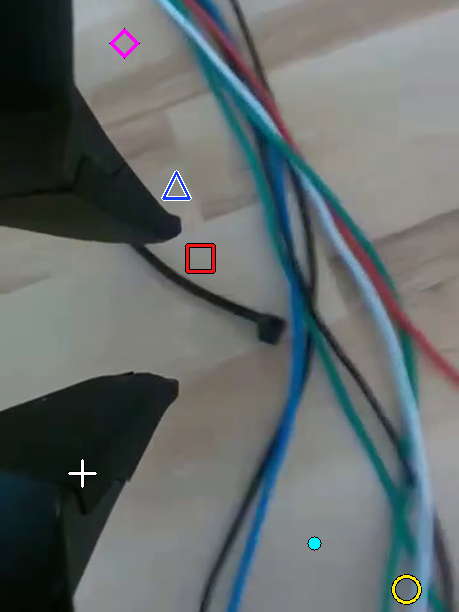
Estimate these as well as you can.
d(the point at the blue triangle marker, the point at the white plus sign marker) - 95mm
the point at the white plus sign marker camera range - 64mm
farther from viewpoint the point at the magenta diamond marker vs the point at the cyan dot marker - the point at the magenta diamond marker
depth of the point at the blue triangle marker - 133mm
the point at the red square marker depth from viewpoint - 130mm
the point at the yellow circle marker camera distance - 115mm
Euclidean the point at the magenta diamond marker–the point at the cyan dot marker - 173mm
